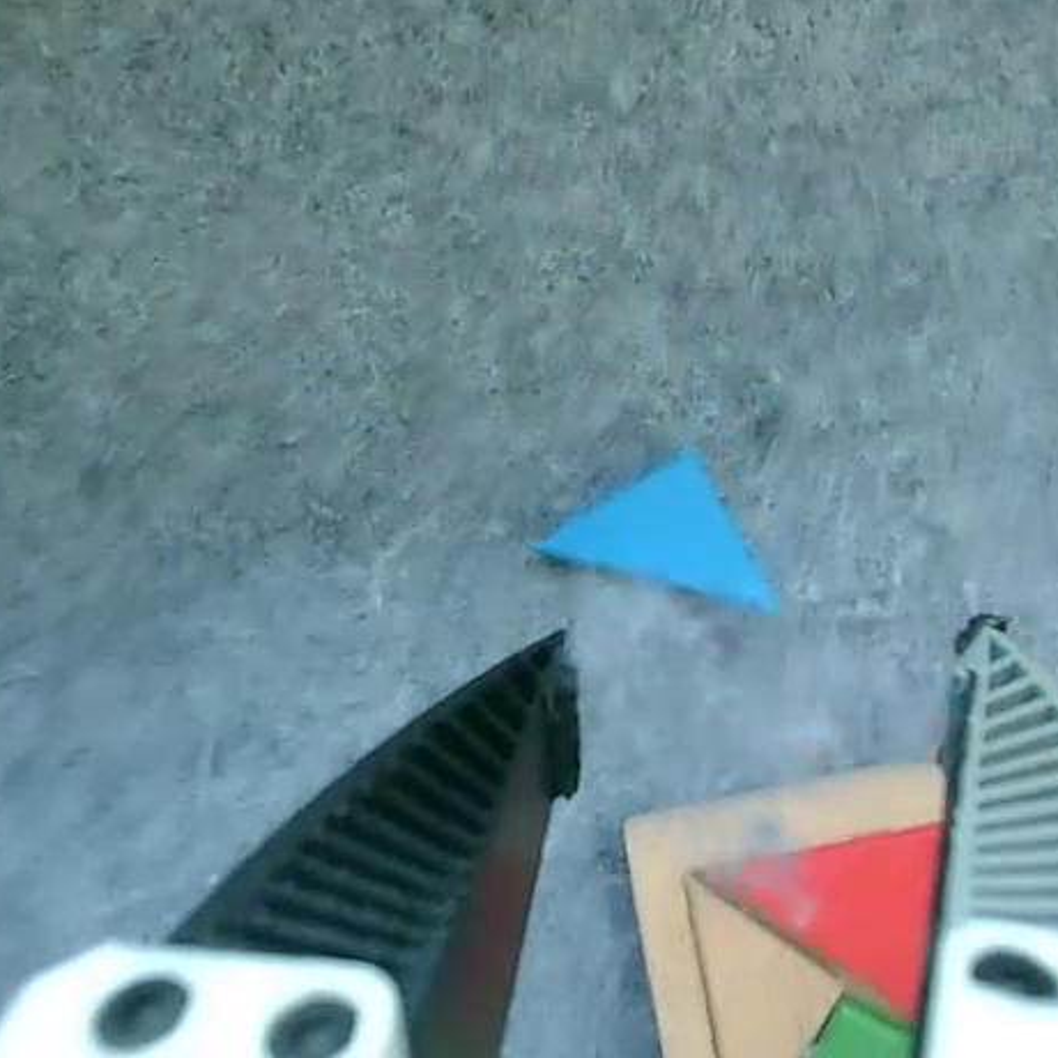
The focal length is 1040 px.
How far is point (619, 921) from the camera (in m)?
0.192
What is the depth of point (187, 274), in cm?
20.3
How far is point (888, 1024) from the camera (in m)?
0.183
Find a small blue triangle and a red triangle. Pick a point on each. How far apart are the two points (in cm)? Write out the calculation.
Small blue triangle: at (665, 530), depth ≈ 18.9 cm
Red triangle: at (849, 902), depth ≈ 18.4 cm
Difference across the image ≈ 7.3 cm
Depth difference = 18.9 - 18.4 = 0.5 cm
Total distance = √(difference across the image² + depth difference²) = √(7.3² + 0.5²) = 7.3 cm
